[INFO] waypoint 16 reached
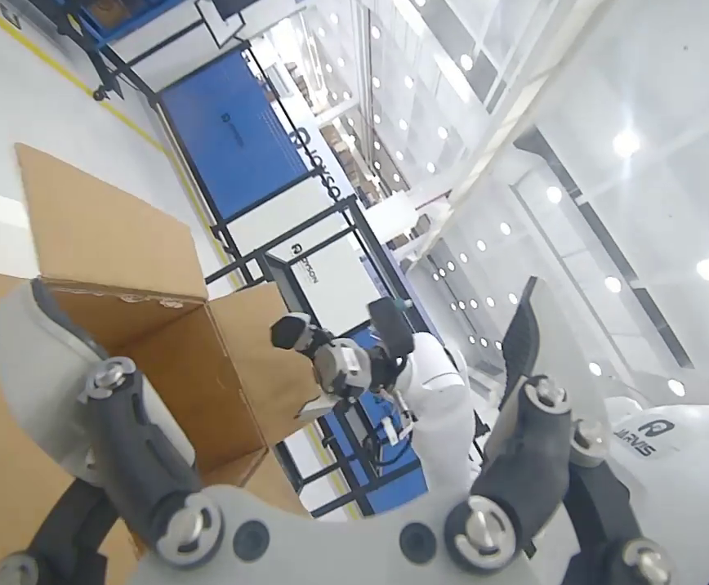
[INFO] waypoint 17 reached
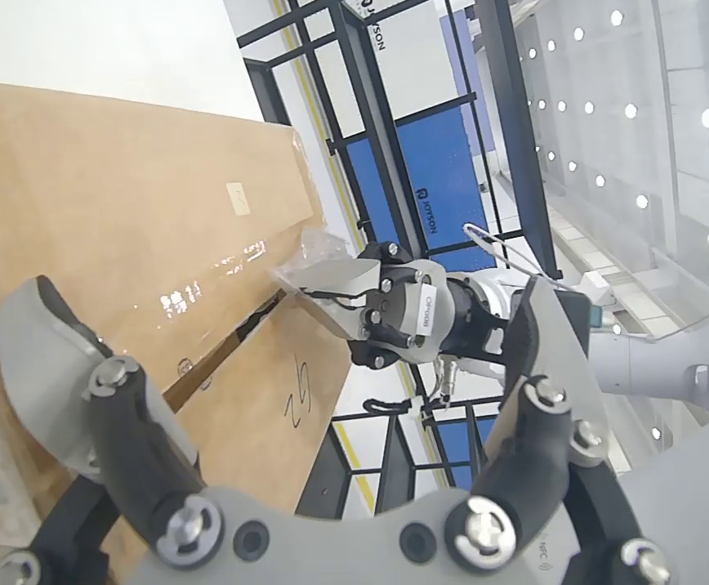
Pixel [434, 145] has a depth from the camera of 290 cm.
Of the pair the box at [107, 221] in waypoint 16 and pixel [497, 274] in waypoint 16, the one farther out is pixel [497, 274] in waypoint 16.
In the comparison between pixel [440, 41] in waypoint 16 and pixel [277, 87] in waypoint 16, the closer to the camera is pixel [277, 87] in waypoint 16.
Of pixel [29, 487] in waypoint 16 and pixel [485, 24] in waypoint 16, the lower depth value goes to pixel [29, 487] in waypoint 16.
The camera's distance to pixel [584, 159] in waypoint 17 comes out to 555 cm.
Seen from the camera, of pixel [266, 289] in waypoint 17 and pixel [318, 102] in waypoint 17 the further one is pixel [318, 102] in waypoint 17.
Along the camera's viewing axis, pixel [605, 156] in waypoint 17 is 524 cm out.
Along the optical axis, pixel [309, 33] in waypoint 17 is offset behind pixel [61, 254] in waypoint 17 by 253 cm.
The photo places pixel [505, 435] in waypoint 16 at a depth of 8 cm.
